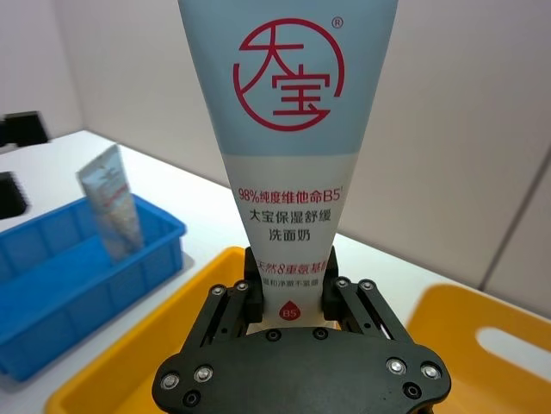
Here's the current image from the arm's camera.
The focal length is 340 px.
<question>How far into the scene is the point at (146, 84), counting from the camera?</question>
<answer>It's 67.0 centimetres away.</answer>
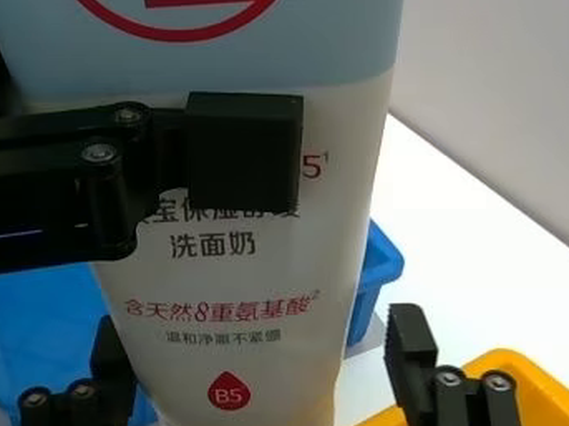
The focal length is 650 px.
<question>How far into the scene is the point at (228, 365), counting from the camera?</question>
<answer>It's 14.7 centimetres away.</answer>
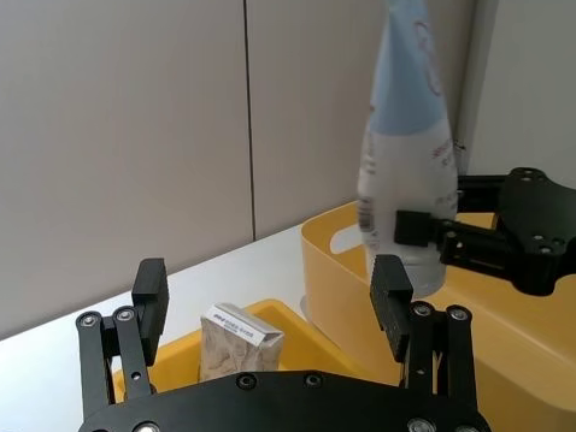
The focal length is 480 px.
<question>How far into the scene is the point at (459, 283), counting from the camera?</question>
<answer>It's 56.4 centimetres away.</answer>
